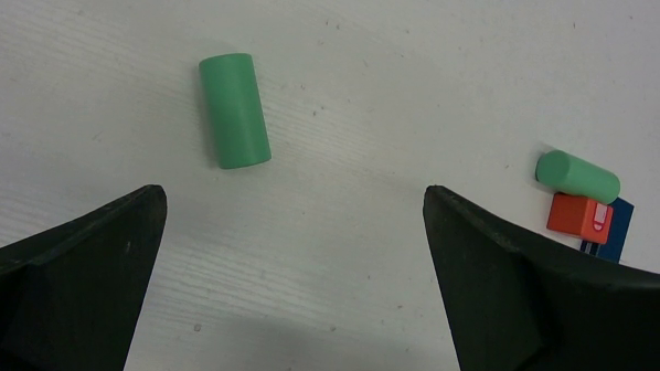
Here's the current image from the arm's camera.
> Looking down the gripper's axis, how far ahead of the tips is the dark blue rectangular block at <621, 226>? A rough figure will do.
approximately 0.11 metres
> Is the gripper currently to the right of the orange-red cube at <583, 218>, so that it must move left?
no
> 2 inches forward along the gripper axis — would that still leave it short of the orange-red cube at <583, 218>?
yes
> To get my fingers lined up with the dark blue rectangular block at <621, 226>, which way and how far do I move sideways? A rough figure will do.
0.27 metres right
